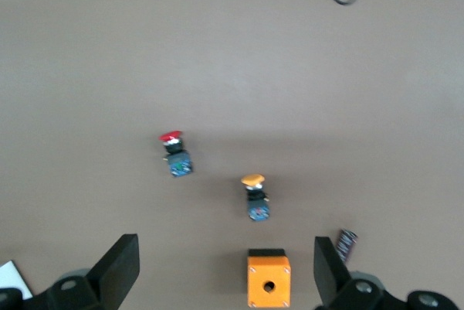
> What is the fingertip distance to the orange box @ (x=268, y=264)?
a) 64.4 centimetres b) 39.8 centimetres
b
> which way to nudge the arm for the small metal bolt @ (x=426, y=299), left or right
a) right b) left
a
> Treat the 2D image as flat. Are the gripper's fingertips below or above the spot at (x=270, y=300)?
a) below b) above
b
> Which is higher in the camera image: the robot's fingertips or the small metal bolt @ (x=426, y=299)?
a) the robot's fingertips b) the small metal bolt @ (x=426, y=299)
a
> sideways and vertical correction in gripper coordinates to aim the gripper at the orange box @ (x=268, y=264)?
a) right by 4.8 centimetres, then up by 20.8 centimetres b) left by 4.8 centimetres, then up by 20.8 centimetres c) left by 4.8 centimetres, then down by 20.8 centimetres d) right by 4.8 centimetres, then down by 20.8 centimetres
d
